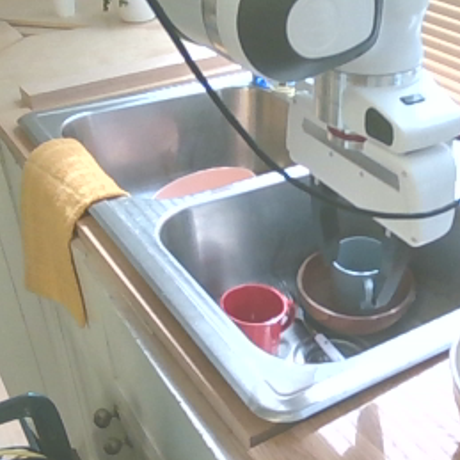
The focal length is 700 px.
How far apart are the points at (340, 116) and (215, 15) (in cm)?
13.0
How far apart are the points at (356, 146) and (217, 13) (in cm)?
17.4
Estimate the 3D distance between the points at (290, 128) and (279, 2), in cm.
23.5
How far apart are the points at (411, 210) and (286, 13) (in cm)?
18.2
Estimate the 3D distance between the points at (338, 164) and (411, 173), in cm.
10.8
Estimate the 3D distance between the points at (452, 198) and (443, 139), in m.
0.048
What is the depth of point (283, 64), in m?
0.456
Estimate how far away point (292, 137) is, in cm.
66.6
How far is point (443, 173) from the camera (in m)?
0.530
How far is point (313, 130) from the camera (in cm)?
63.4
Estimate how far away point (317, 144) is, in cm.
63.2
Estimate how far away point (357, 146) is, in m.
0.583
